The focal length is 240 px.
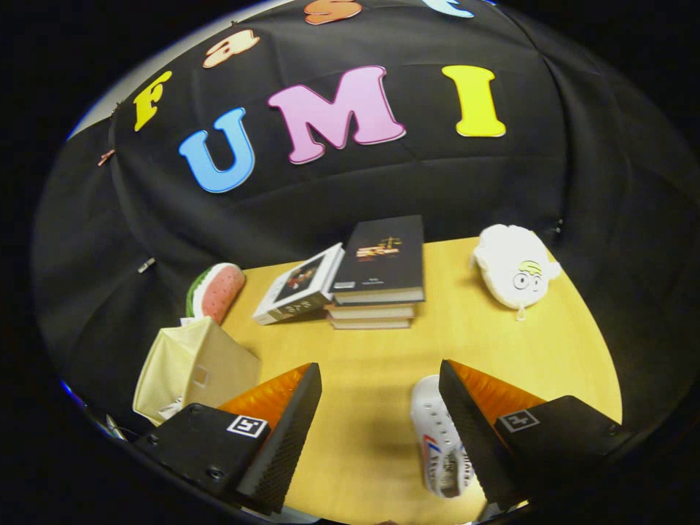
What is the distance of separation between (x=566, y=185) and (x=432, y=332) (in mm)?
800

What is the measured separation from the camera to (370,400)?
0.316m

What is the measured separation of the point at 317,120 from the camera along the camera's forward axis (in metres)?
0.581

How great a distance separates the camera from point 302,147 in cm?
64.4

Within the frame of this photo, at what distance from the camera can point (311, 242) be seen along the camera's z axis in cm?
85.7

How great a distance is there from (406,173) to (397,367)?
597 mm

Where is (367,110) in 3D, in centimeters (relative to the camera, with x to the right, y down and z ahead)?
(3.2, -49.3, 54.5)

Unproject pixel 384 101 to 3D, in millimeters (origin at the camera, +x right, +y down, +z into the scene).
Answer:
(76, -519, 520)

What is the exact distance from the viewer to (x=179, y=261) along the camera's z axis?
0.958 meters

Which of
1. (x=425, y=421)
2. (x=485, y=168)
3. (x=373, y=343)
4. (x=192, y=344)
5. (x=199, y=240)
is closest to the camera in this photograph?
(x=425, y=421)

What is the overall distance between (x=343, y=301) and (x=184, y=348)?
12.18 inches

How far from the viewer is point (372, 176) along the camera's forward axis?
2.223 ft

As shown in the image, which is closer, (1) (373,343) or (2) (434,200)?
(1) (373,343)

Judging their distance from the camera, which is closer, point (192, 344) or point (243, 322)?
point (192, 344)

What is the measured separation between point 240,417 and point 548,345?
430mm

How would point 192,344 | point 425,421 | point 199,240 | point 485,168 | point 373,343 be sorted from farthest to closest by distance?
point 199,240 → point 485,168 → point 373,343 → point 192,344 → point 425,421

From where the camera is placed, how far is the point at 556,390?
19.8 cm

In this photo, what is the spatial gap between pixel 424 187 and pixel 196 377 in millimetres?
773

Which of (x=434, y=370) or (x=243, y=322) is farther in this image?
(x=243, y=322)

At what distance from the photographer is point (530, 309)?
0.349 meters

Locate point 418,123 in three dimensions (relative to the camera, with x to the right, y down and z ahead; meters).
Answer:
(0.178, -0.455, 0.549)

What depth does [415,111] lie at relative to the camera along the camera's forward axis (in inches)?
20.73

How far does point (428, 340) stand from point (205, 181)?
36.73 inches
